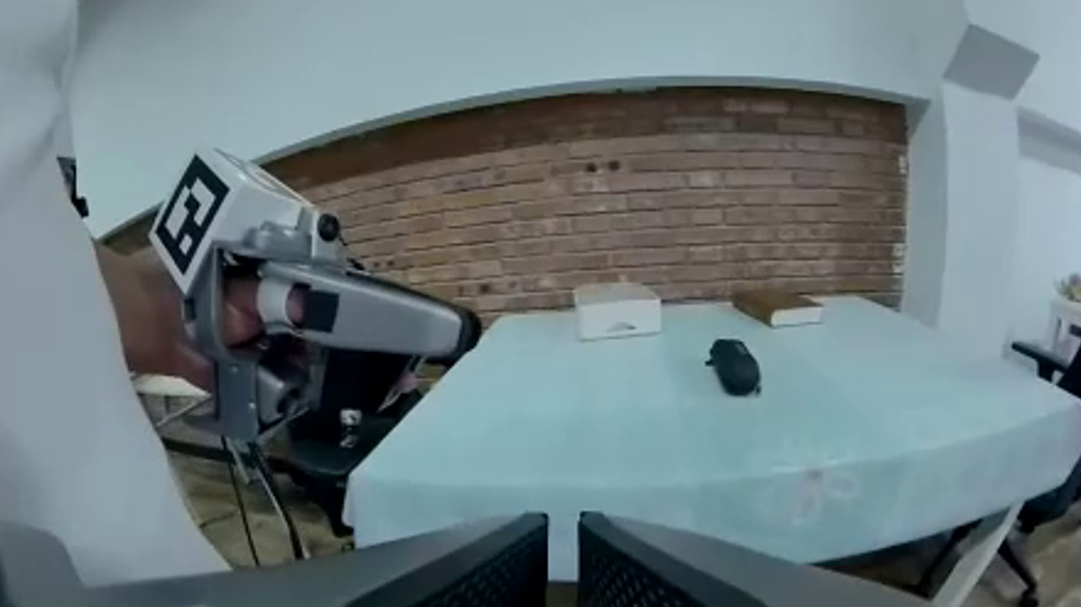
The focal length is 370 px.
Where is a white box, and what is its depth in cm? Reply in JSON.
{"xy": [612, 310], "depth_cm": 86.4}
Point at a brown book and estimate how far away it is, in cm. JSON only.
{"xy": [777, 308], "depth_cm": 85.1}
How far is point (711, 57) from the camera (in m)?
0.845
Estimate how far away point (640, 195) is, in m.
1.106
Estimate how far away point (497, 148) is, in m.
1.102
